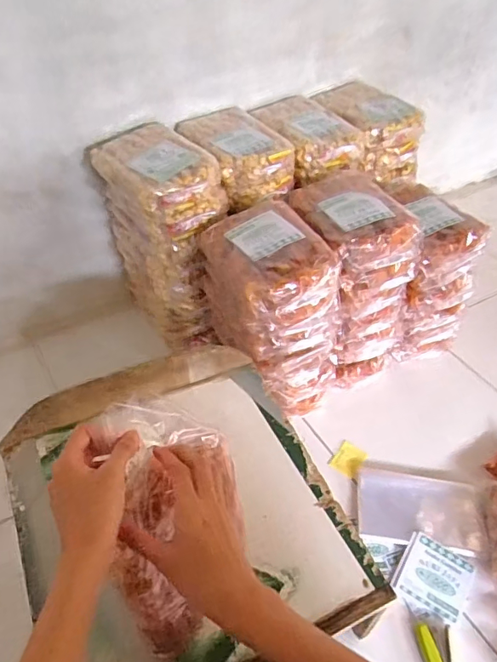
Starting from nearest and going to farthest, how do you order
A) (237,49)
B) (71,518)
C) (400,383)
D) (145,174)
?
(71,518) < (145,174) < (237,49) < (400,383)

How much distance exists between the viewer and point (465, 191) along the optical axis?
5.605 feet

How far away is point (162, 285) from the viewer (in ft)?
3.234

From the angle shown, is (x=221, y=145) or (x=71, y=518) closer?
(x=71, y=518)

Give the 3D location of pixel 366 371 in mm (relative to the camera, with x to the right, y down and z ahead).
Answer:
(241, 83, 1037)

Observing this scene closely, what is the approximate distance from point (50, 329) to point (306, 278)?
618 millimetres

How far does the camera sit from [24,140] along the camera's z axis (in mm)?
902

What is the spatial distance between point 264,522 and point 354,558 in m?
0.121

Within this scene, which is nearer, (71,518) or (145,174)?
(71,518)

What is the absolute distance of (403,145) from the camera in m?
1.061

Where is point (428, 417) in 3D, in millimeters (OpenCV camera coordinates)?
(416, 200, 1173)

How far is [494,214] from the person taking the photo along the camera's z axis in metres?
1.597

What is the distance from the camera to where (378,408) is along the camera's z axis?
4.076ft

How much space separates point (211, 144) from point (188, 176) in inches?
5.89

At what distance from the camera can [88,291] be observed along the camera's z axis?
3.573 feet

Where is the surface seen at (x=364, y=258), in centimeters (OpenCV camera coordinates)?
(18.6, -11.7, 81.5)

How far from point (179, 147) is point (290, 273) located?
34.2cm

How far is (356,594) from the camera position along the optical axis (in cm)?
61.1

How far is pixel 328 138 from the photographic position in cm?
97.3

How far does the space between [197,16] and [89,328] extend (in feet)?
2.161

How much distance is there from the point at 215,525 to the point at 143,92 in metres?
0.864

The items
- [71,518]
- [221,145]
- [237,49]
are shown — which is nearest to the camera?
[71,518]

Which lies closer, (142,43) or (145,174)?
(145,174)
